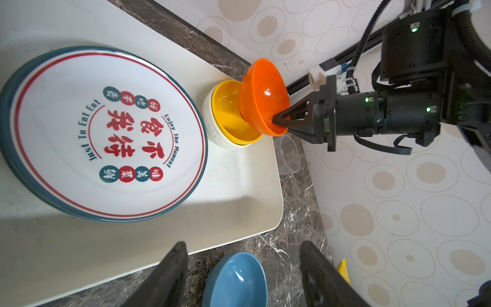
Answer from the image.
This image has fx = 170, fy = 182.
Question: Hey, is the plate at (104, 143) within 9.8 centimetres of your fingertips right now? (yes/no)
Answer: No.

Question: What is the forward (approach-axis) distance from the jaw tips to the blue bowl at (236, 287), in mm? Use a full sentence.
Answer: The remaining forward travel before the fingers are even with the blue bowl at (236, 287) is 104 millimetres.

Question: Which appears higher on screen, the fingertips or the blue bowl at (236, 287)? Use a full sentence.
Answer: The fingertips are higher in the picture.

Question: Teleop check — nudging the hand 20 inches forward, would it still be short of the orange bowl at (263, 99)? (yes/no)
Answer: No.

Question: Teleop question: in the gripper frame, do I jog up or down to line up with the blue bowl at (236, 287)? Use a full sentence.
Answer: In the gripper frame, pointing straight at the blue bowl at (236, 287) requires the gripper to move down.

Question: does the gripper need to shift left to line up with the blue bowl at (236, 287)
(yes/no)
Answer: Yes.

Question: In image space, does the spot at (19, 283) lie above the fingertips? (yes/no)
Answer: No.

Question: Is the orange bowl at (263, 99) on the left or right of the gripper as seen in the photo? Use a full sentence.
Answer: Aligning the TCP with the orange bowl at (263, 99) requires a shift to the right.

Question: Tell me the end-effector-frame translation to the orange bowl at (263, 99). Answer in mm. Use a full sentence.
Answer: The fingertips will meet the orange bowl at (263, 99) after a gripper-frame move of 38 millimetres to the right, 30 millimetres up and 250 millimetres forward.

